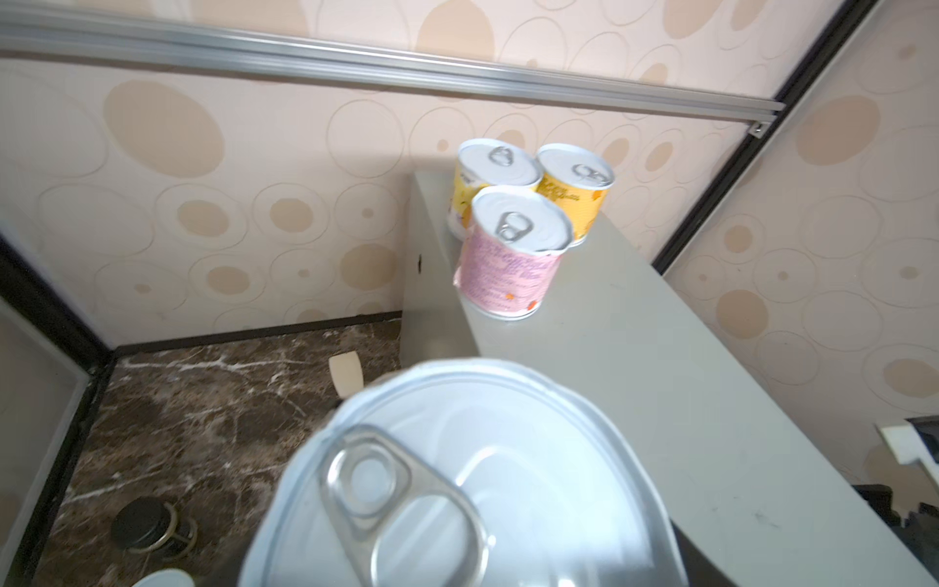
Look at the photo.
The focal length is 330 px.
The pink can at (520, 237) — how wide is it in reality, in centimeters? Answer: 6.4 cm
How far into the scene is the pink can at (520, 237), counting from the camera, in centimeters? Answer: 21.4 cm
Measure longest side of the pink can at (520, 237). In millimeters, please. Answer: 95 mm
